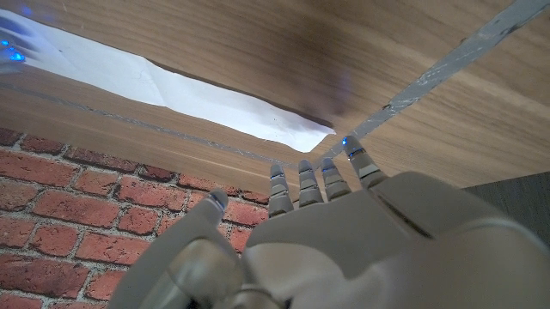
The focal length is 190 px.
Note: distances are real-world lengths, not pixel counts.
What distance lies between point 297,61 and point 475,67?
12.7 centimetres

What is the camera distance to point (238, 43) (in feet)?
0.51

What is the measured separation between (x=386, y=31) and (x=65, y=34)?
279 millimetres

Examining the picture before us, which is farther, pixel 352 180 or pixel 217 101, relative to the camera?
pixel 352 180

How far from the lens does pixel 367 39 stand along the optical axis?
0.13 meters

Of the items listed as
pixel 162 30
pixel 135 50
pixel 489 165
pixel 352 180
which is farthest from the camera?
pixel 352 180

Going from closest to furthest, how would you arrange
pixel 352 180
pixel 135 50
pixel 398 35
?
pixel 398 35
pixel 135 50
pixel 352 180

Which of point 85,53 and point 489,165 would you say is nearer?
point 85,53

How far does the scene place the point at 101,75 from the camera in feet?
0.74

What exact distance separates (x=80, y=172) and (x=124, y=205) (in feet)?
0.47

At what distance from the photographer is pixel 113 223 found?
0.49m

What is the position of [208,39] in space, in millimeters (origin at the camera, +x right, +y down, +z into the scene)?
(-51, -91, 158)

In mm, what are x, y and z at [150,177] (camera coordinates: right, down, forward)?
(-339, 46, 541)

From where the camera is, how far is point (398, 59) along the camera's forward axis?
0.469 feet

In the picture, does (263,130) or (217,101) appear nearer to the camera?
(217,101)

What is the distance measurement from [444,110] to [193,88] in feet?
0.82

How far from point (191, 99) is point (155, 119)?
10.3cm

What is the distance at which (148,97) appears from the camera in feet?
0.81

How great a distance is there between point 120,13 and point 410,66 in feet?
0.75

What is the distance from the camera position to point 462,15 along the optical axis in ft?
0.37

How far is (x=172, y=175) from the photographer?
0.56m

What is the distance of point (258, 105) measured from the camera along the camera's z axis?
218mm

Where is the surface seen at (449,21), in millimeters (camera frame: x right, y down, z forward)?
(109, -77, 116)
